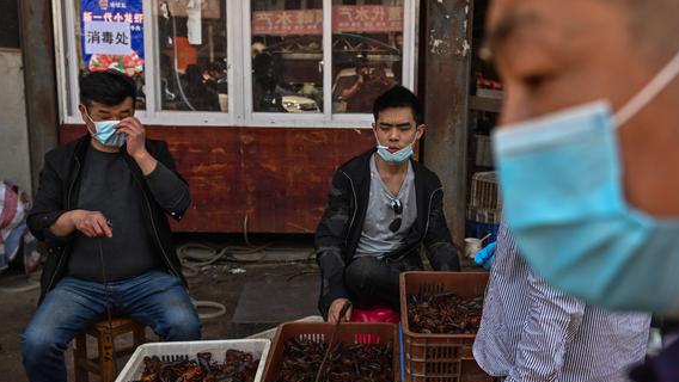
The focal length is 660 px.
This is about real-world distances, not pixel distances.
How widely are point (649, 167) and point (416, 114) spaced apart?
116 inches

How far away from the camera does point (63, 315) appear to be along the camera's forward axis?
11.2 feet

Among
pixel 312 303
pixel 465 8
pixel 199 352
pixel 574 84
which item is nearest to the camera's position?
pixel 574 84

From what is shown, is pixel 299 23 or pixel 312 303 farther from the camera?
pixel 299 23

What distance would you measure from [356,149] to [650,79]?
5529mm

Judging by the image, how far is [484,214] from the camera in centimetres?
645

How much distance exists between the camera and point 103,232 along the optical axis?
3320 millimetres

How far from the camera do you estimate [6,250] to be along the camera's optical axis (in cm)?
602

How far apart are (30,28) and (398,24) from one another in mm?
3423

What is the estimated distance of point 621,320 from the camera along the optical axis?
2229 mm

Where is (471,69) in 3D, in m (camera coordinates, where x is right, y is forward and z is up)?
(1.38, 6.88, 1.27)

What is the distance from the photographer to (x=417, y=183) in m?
3.82

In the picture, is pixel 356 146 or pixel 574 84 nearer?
pixel 574 84

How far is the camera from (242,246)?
6750 mm

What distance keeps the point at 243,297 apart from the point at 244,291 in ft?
0.45

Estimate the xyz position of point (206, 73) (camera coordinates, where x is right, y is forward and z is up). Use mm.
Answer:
(-1275, 6323, 1126)

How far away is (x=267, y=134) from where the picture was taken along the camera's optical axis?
6301mm

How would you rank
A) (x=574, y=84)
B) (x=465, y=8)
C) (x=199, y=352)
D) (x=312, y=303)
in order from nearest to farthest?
1. (x=574, y=84)
2. (x=199, y=352)
3. (x=312, y=303)
4. (x=465, y=8)

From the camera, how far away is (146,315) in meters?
3.57

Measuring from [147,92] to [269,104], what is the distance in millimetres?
1157

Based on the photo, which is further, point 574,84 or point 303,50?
point 303,50

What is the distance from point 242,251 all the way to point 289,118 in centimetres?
144

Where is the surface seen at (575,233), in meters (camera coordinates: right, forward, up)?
(0.29, 0.82, -0.05)
